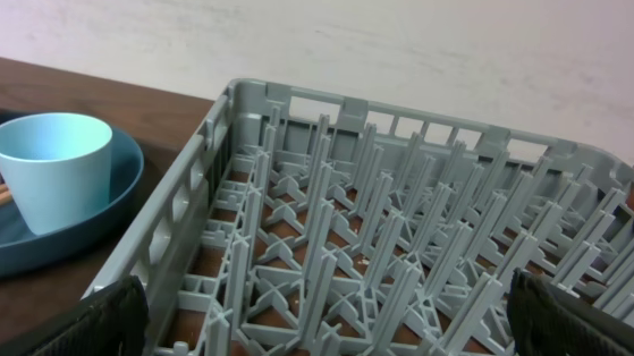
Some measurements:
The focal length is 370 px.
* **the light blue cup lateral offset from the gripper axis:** 218 mm to the left.
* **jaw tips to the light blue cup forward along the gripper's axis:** 200 mm.
